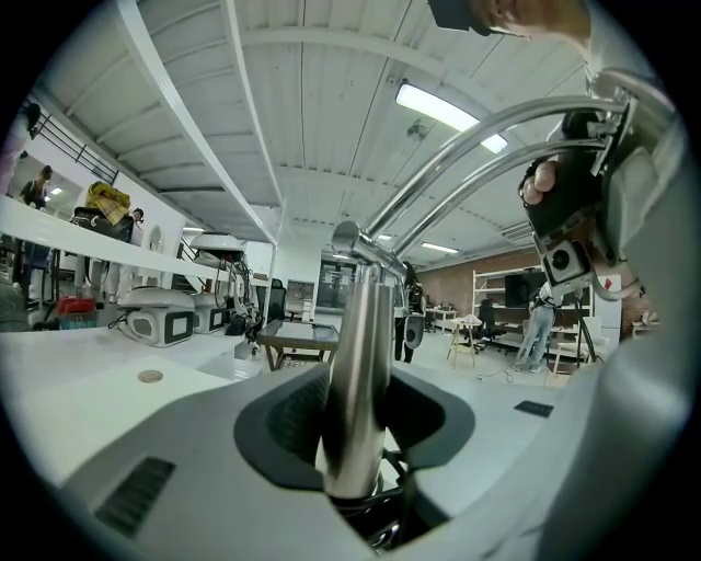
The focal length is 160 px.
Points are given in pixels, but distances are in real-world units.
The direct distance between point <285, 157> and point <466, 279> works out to 567 cm.
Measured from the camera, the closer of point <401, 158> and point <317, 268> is point <401, 158>.
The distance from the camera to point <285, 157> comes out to 201 cm.
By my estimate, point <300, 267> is 463 cm from the camera.
